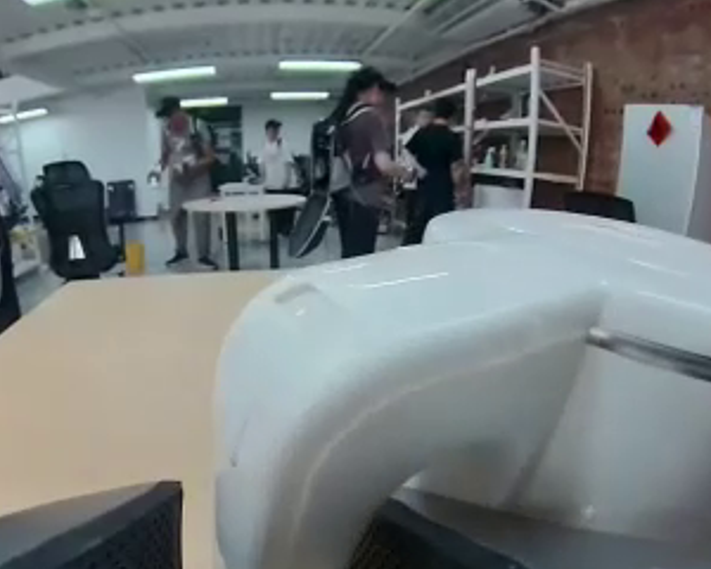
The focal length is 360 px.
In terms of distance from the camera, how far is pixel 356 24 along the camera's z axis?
392.2 centimetres

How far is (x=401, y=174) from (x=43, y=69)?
5146 millimetres

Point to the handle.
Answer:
(375, 397)

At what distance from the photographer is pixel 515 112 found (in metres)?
3.574

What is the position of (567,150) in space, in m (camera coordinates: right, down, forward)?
(1.932, -1.193, 3.077)

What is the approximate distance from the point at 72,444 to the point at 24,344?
1.033ft

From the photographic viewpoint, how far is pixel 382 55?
5226 mm

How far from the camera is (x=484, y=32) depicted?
3.681 m

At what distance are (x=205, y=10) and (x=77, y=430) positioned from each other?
456.8 centimetres

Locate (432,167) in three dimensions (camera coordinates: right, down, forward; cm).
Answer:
(71.3, -105.4, 325.6)

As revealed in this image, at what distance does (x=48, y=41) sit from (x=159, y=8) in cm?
136.7

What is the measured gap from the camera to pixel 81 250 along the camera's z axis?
199.0 cm

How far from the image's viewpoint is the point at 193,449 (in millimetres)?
330

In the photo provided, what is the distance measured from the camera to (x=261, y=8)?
3443mm

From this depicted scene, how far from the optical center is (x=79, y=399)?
1.180 ft

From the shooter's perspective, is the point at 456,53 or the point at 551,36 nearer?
the point at 551,36

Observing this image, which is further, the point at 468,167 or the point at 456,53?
the point at 456,53

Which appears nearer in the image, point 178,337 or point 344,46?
point 178,337
